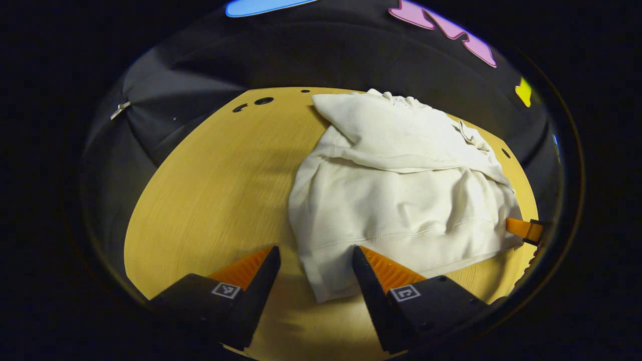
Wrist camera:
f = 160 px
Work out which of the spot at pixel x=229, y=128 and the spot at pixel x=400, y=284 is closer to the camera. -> the spot at pixel x=400, y=284
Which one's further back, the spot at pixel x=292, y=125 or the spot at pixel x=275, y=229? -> the spot at pixel x=292, y=125
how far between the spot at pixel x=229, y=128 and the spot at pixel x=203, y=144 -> 7.3 centimetres
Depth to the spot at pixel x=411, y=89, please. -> 32.4 centimetres
